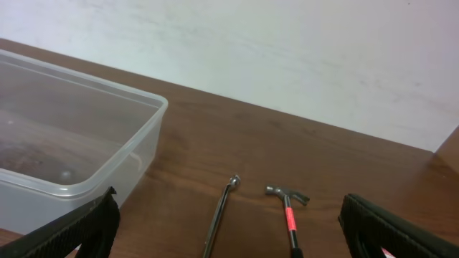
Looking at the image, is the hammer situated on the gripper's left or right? right
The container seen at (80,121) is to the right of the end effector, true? no
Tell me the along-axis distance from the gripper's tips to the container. 244 mm
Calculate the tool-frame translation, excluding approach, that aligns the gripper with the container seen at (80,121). left by 220 mm; down by 63 mm
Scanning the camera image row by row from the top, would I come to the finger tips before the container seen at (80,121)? no
